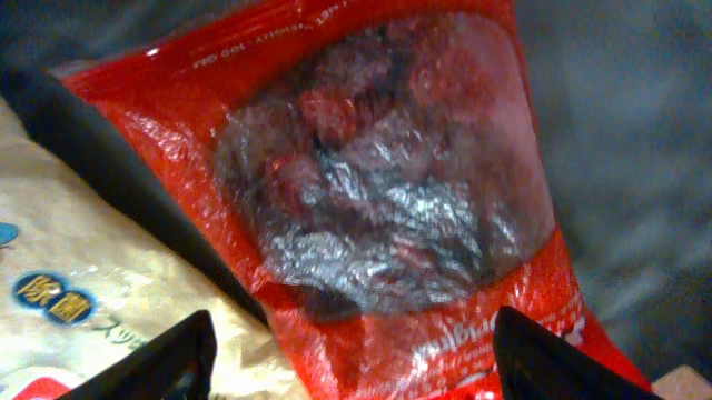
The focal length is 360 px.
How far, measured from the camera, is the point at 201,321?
0.09 m

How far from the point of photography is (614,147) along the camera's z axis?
127mm

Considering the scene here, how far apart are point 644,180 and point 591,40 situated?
5.7cm

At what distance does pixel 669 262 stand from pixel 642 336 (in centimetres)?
3.4

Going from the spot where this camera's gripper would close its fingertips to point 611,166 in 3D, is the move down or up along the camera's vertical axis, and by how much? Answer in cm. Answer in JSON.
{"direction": "up", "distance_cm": 4.6}

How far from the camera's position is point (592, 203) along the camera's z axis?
13.5cm

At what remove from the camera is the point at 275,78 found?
3.61 inches

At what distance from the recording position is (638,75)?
0.391 feet

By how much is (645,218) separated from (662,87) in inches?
1.95

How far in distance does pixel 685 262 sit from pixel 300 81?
172 mm

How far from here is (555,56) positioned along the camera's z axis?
0.11 metres

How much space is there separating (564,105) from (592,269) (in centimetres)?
7.1

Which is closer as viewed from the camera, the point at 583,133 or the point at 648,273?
the point at 583,133

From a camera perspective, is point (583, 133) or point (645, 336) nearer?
point (583, 133)

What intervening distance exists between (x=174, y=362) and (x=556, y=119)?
0.13 m

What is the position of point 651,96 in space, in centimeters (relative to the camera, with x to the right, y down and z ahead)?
(10.0, -3.6, 12.2)

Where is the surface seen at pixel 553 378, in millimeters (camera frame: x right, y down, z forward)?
(37, 34, 68)

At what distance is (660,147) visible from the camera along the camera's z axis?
12.9cm

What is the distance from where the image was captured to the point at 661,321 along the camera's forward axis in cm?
15.2

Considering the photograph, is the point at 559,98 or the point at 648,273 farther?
the point at 648,273

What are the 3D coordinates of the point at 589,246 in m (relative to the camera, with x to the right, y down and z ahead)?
(0.092, 0.018, 0.143)

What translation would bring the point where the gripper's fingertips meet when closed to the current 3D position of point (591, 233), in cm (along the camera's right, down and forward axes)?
(9.2, -2.1, 4.5)

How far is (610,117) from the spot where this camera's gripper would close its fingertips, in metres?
0.11

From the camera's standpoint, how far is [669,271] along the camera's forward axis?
0.15 meters
